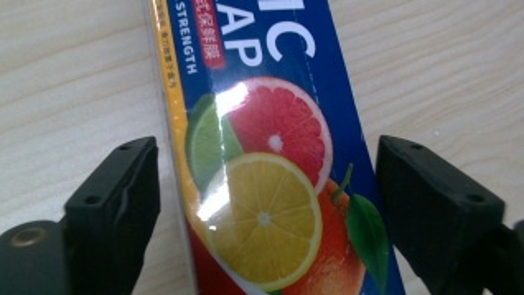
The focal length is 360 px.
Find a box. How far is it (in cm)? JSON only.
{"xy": [297, 272], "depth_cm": 8.1}
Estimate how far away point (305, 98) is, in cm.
9.0
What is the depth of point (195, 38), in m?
0.089
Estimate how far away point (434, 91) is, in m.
0.161
